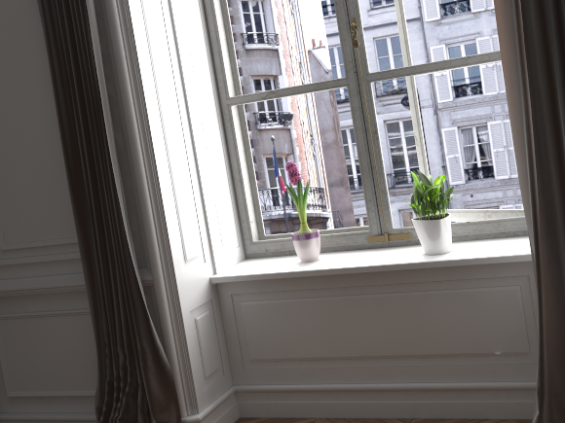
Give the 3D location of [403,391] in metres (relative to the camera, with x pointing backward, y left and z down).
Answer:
(-3.79, -0.52, 0.78)

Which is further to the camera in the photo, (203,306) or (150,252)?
(203,306)

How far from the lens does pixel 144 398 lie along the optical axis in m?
3.70

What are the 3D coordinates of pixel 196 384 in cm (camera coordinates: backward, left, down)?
(-380, 38, 76)

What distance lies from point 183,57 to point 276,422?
1733mm

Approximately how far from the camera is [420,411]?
12.4 ft

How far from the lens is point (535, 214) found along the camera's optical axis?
9.69 ft

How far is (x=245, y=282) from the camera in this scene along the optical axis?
4003 millimetres

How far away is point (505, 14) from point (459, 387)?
1.60 metres

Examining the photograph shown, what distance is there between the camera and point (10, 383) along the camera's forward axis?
4172mm

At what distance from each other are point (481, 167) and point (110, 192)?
3808mm

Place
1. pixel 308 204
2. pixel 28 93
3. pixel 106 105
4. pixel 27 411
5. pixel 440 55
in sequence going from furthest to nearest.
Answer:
pixel 308 204
pixel 440 55
pixel 27 411
pixel 28 93
pixel 106 105

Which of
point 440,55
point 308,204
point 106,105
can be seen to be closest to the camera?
point 106,105

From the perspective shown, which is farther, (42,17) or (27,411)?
(27,411)

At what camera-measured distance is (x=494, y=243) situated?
12.3 ft

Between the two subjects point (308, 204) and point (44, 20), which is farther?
point (308, 204)

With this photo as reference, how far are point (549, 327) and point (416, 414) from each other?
928 millimetres

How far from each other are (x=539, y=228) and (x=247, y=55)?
439 centimetres

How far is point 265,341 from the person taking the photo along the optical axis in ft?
13.2

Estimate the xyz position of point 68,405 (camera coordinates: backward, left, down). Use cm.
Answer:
(-407, 101, 92)

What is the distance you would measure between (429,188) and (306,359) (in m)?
0.96

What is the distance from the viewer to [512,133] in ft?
9.86

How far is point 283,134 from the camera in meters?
7.04
